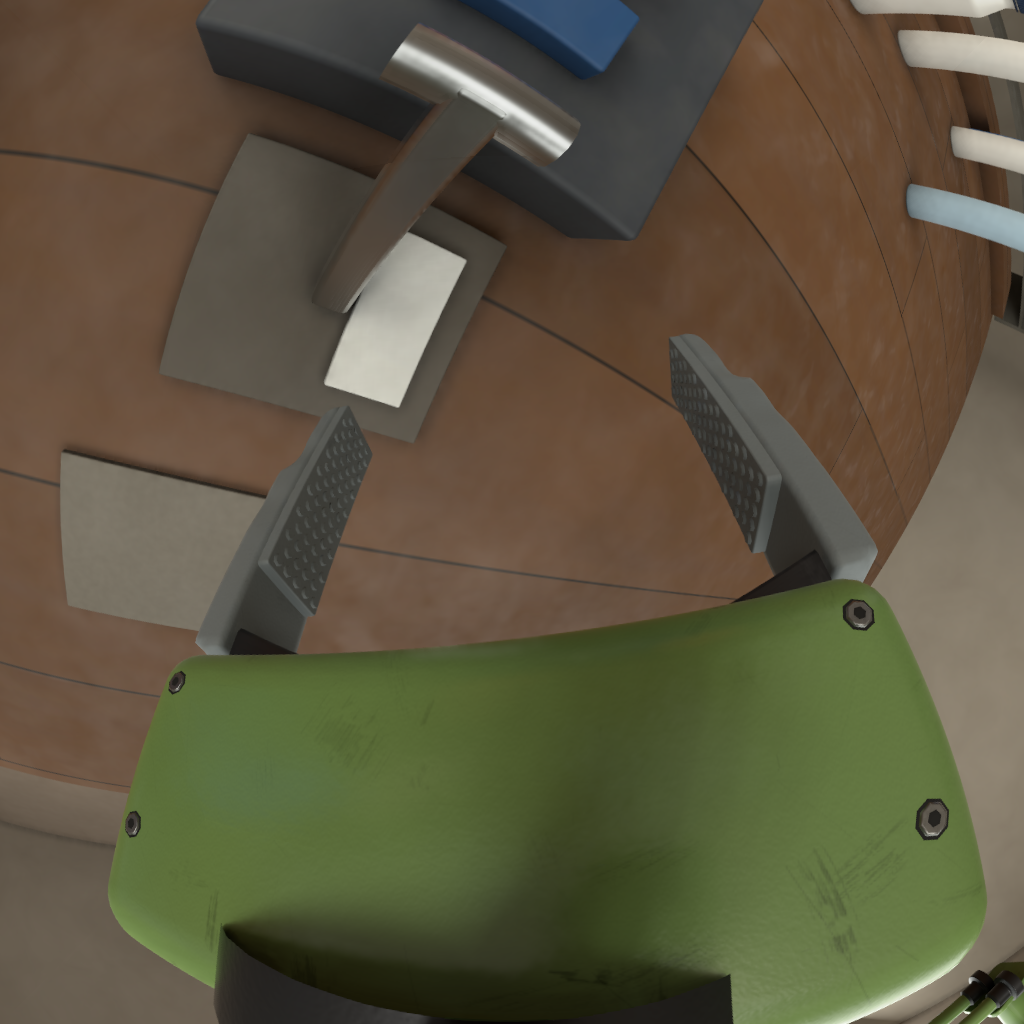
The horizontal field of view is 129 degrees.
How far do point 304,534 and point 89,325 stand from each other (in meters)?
0.14

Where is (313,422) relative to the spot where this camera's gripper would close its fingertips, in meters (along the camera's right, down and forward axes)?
(-0.086, -0.002, 0.043)

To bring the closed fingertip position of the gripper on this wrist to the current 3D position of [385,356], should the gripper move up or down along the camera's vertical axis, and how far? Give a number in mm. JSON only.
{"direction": "up", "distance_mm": 27}

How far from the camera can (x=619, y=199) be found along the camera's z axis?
5.49 inches

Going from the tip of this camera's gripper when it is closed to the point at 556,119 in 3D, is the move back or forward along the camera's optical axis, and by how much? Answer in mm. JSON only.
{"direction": "back", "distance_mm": 68}

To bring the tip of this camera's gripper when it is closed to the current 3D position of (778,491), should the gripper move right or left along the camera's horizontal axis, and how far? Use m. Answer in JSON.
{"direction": "right", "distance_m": 0.052}

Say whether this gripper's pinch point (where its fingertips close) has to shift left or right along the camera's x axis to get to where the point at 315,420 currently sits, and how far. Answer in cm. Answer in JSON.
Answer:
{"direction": "left", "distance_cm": 8.5}

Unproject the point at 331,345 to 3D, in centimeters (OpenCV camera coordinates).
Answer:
(-7.3, -6.7, 16.5)

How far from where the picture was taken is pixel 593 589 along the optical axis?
336 mm

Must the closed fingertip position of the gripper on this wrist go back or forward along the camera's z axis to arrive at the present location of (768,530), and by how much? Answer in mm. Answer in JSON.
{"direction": "back", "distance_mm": 57}

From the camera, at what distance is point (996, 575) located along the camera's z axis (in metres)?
1.08

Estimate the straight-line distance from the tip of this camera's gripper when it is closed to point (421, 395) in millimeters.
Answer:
67

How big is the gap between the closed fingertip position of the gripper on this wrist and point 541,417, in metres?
0.10

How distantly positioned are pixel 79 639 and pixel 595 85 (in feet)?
1.19

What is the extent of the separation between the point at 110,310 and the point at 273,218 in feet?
0.25

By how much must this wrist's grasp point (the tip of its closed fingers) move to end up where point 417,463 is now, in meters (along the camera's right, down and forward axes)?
(-0.045, 0.013, 0.077)

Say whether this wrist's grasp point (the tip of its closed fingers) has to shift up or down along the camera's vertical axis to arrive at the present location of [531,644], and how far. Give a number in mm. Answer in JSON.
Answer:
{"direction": "down", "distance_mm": 52}

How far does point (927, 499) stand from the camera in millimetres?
1402

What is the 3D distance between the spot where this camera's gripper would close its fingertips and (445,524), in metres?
0.12

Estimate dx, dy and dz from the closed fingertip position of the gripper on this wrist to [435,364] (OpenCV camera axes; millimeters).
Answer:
(-32, -28, 48)
